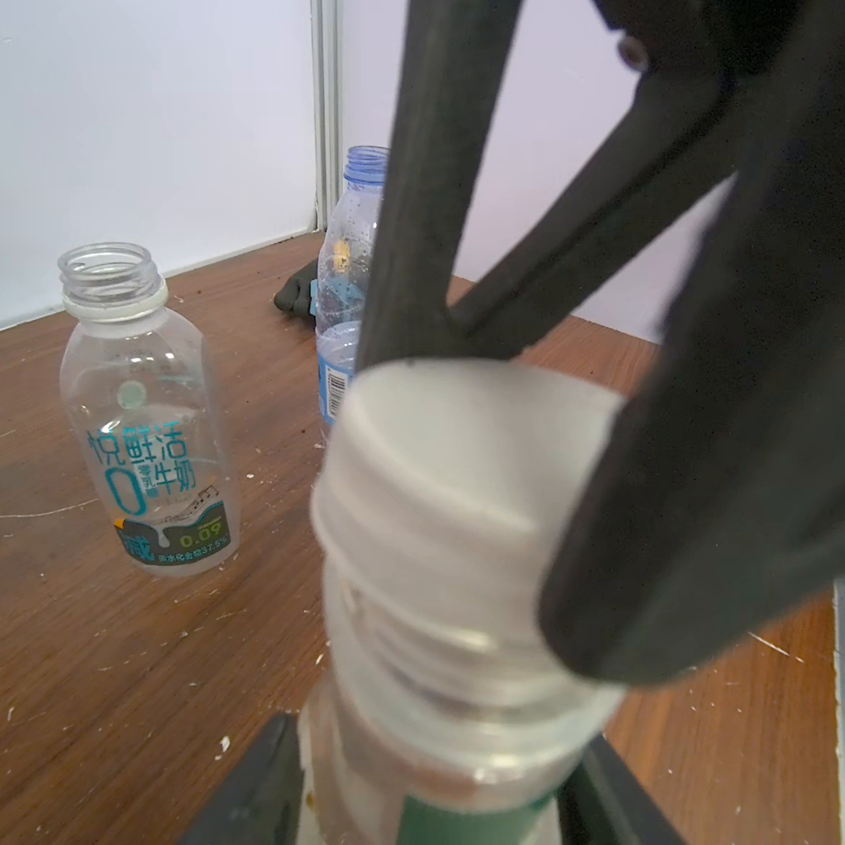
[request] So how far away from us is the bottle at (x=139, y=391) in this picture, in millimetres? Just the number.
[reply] 217
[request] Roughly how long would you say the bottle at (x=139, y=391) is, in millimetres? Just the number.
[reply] 164
